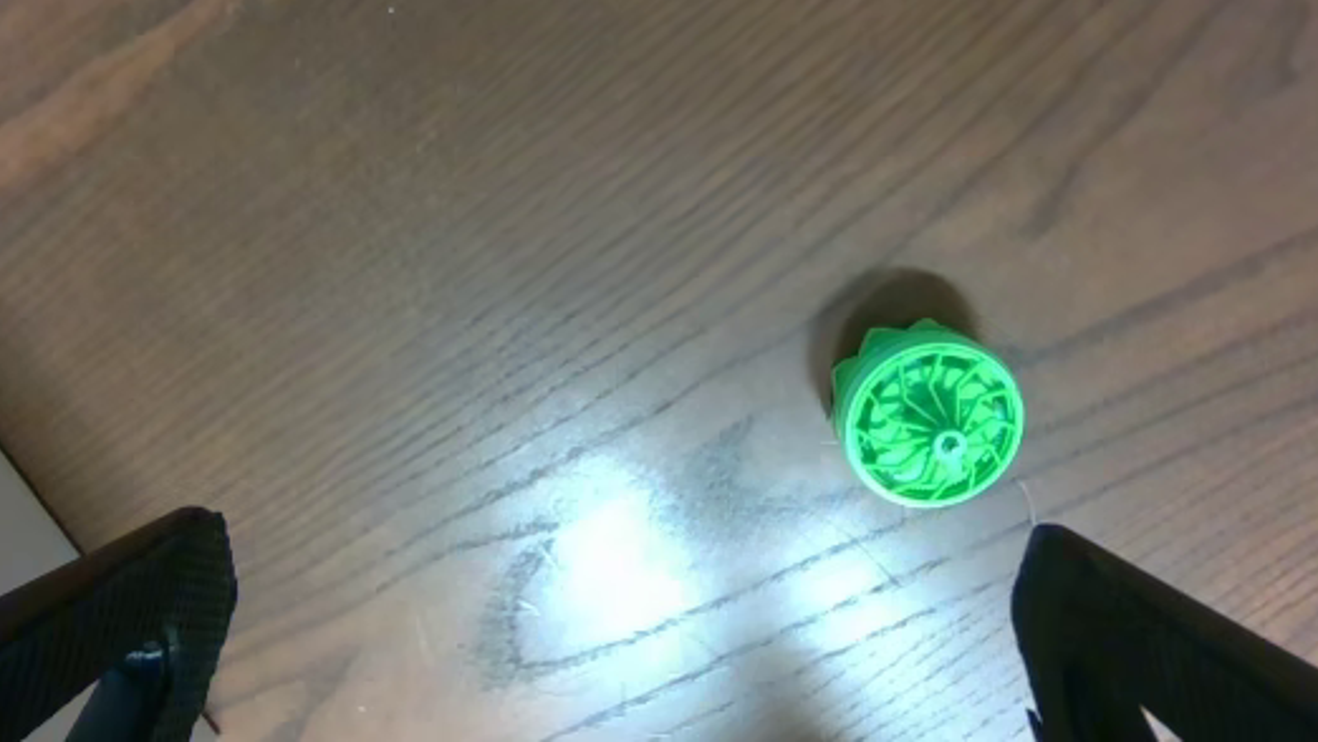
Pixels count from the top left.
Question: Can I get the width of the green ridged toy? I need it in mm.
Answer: Approximately 53 mm.

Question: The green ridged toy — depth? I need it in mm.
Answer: Its depth is about 228 mm.

